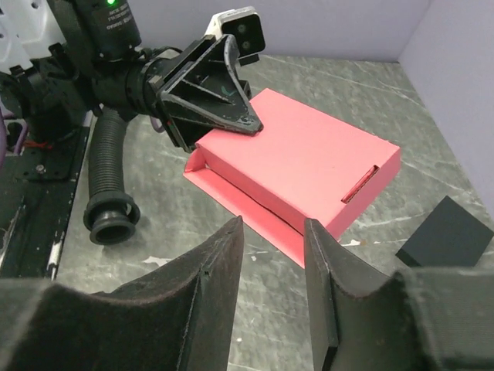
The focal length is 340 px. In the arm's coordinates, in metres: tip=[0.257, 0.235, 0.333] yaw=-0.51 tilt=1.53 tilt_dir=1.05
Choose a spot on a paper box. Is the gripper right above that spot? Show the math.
Paper box: pixel (309, 170)
Spot straight below the gripper: (232, 361)
Offset right in the picture: about 0.027 m
Offset up in the picture: about 0.064 m
Picture right, in the arm's axes = (cos(yaw), sin(yaw)) = (cos(-0.51), sin(-0.51)) = (0.873, -0.488)
Picture up, in the arm's axes = (-sin(yaw), cos(yaw)) = (0.488, 0.873)
Move = offset right * picture right + offset up * picture up = 0.027 * (0.873, -0.488) + 0.064 * (0.488, 0.873) = (0.055, 0.043) m
New position = tip + move = (0.257, 0.235) + (0.055, 0.043) = (0.312, 0.278) m
Length of the move = sqrt(0.055^2 + 0.043^2) = 0.070 m
Lined up (within 0.02 m)? 0.070 >= 0.02, so no
